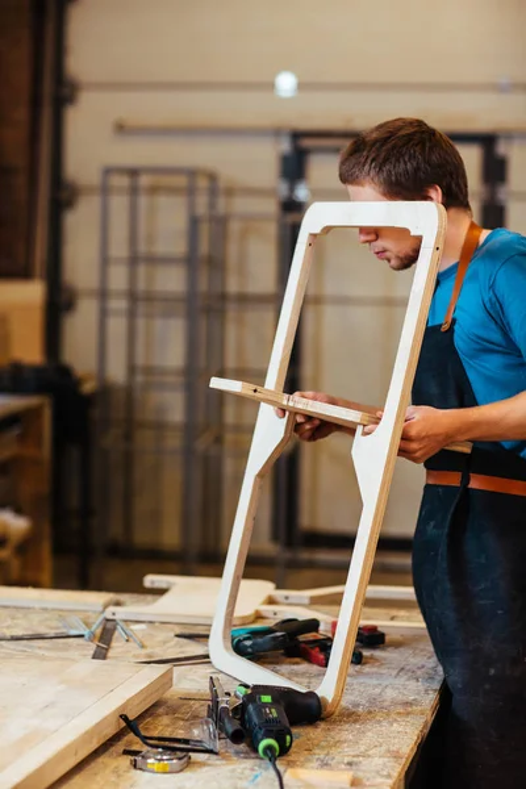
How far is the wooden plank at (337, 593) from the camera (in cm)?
265.7
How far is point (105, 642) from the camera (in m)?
2.268
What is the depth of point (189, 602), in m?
2.484
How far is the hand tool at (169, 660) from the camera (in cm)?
214.3
